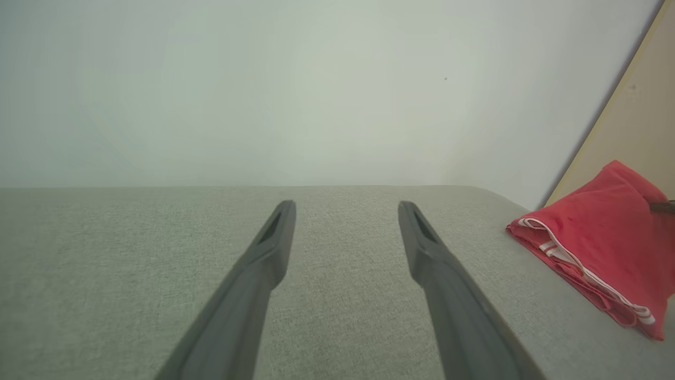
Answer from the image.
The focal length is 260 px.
Based on this photo, what's the distance between point (64, 57) and point (82, 263) in cm?
32.6 cm
how far away is point (416, 309) from point (247, 219)
Answer in cm.
17.4 cm
Estimate the true distance between point (488, 363) and point (219, 301). Answer in cm.
6.4 cm
Compute the depth of point (247, 219) in camera coordinates. Answer in cm.
25.2 cm
Estimate the camera's range to point (488, 363). Answer in cm.
5.3 cm
How far away does point (219, 301) sit from the point where this was shot in cm?
6.4 cm
